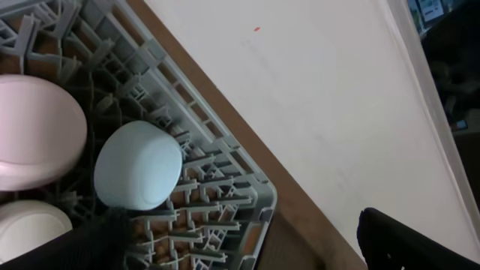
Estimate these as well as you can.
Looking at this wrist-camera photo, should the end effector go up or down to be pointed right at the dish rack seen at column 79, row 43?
Up.
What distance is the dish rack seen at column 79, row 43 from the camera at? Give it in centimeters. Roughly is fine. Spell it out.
Thirty-five centimetres.
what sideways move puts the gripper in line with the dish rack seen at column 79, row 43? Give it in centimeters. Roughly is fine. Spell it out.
Twenty-four centimetres left.
